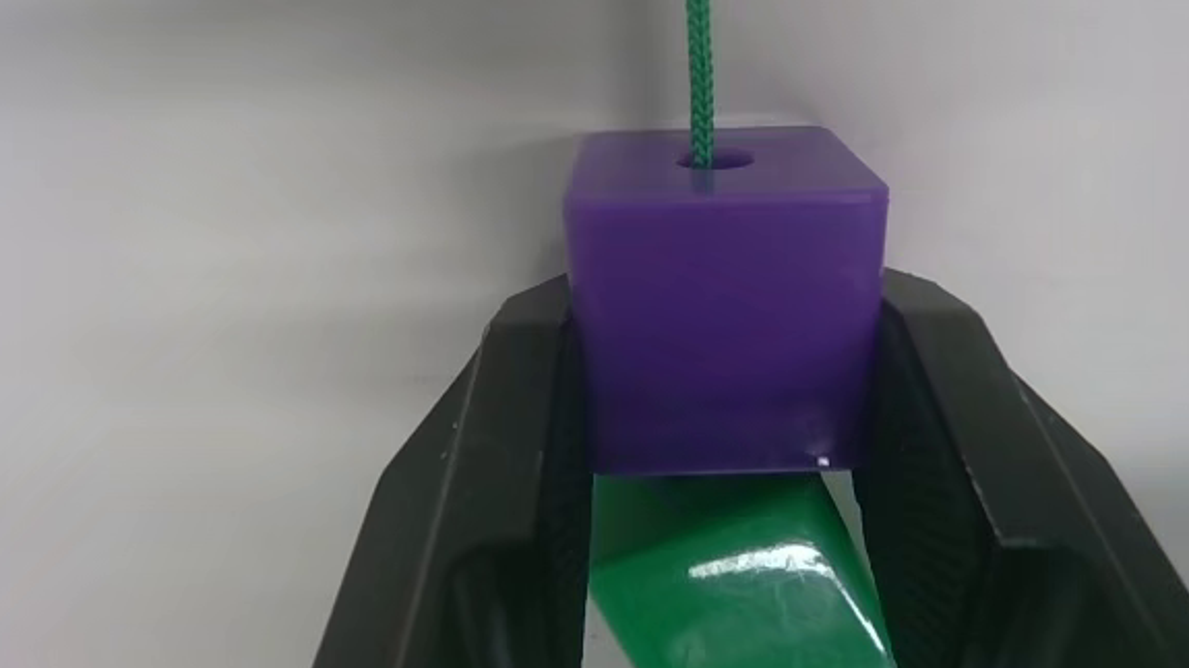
I'm curious, is the purple end block @ (728, 282) wider than 10 mm?
=> yep
Going from the green block @ (733, 586) to the purple end block @ (728, 282), what are the camera-frame left/right, up/down and forward/back distances?
=> left by 2 mm, up by 34 mm, back by 14 mm
